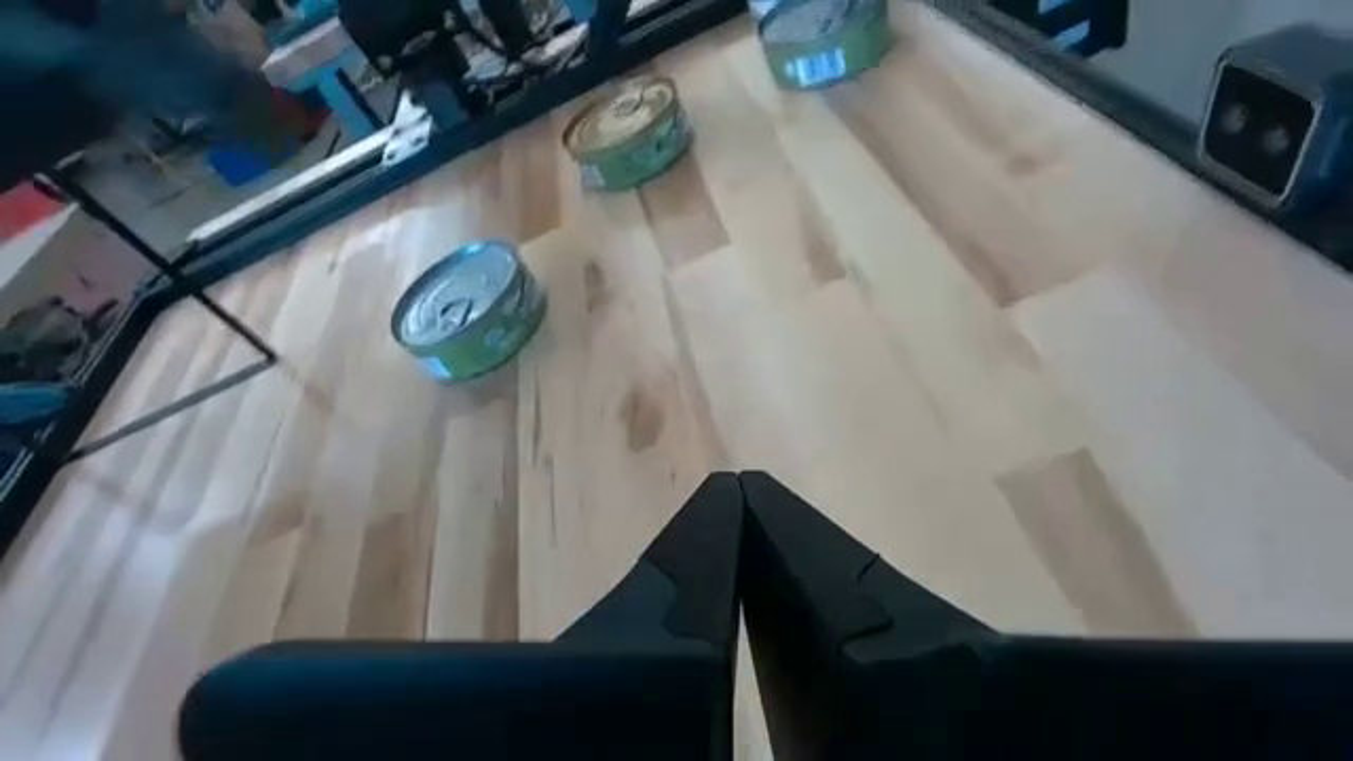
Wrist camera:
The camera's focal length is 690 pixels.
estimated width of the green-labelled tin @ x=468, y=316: 8 centimetres
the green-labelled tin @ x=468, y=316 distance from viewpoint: 37 centimetres
